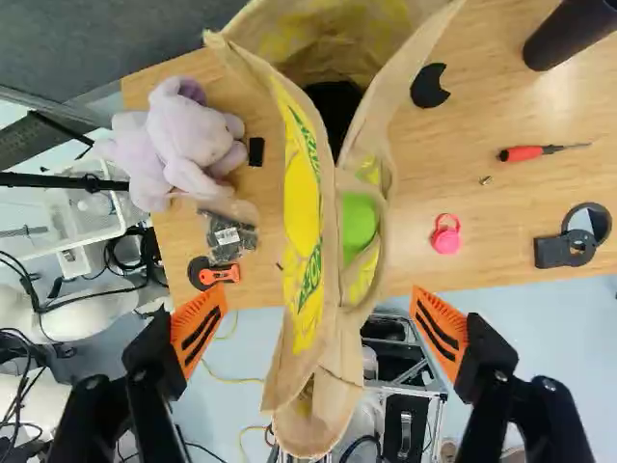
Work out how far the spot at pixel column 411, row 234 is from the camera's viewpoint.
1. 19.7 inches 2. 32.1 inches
1
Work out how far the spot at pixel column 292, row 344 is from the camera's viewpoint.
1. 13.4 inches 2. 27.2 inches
1
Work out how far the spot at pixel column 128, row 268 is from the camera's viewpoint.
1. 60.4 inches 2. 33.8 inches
2
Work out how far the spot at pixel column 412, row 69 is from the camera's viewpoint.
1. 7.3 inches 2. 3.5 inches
1
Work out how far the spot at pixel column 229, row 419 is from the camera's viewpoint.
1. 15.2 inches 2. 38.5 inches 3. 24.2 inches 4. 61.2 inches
4
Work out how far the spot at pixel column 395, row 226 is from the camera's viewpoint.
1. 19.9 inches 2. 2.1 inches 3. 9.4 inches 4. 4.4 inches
1
